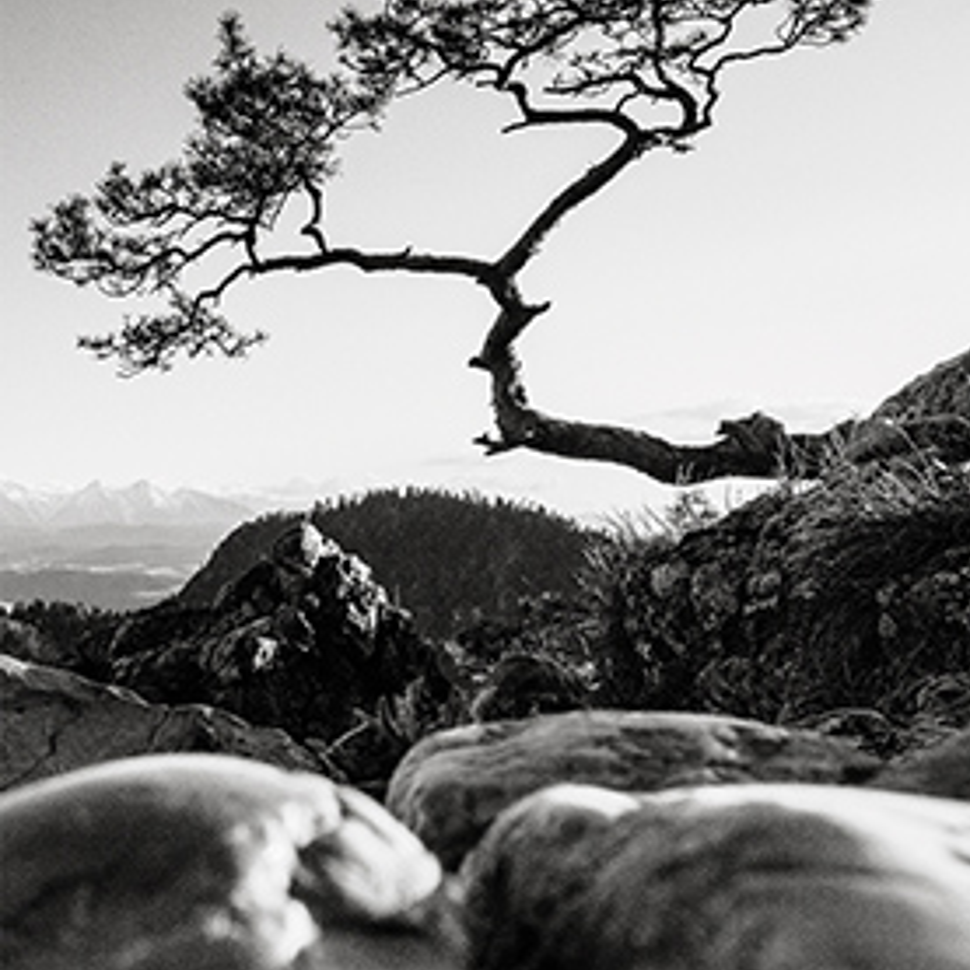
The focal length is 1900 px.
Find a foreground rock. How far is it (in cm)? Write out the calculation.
Position in the image: (604, 758)
Edges: (390, 786), (870, 754)
Apparent size = sqrt((870 - 390)**2 + (786 - 754)**2) = 481 px
Physical size ~ 60.0 cm
Depth = focal length * physical size / apparent size = 1900 * 60.0 / 481 = 237.0 cm
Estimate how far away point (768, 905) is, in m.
2.024
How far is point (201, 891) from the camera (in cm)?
204.9
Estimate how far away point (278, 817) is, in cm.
208.8
